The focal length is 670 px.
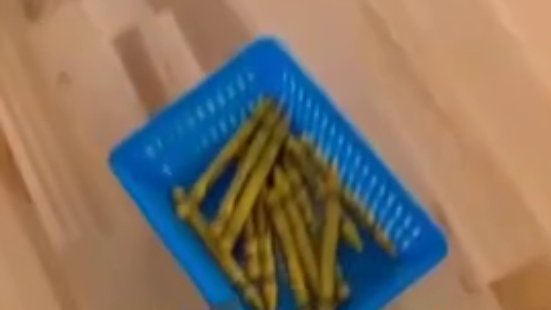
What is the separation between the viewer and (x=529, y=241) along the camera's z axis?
38.2cm

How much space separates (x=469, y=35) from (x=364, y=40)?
64 mm

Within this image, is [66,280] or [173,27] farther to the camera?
[173,27]

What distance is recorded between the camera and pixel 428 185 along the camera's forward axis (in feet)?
1.304

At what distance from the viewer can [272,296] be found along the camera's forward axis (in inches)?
14.89

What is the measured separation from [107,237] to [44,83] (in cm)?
11.4

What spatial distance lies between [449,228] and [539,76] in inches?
4.27

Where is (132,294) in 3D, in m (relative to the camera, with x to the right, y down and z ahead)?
(-0.086, 0.085, 0.396)

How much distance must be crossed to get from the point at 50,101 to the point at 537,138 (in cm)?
30.5

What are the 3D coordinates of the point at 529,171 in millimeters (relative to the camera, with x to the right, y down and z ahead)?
(148, 10, 394)

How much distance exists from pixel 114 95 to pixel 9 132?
7.3cm

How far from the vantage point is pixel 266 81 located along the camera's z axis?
0.390 metres

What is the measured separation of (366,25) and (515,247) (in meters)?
0.163

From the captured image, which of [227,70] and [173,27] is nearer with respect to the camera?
[227,70]

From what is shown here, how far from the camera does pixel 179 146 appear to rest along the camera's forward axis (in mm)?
390

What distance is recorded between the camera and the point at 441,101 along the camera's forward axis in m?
0.411

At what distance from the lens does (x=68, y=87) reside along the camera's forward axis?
17.29 inches

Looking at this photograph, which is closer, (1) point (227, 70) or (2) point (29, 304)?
(1) point (227, 70)

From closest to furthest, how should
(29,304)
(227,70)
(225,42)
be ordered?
(227,70) < (29,304) < (225,42)

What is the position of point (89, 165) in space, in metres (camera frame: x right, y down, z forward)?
(-0.118, 0.007, 0.422)

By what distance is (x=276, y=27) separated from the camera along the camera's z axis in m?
0.436

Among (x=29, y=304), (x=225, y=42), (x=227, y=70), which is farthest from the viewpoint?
(x=225, y=42)

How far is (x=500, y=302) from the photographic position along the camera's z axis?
37.4 cm
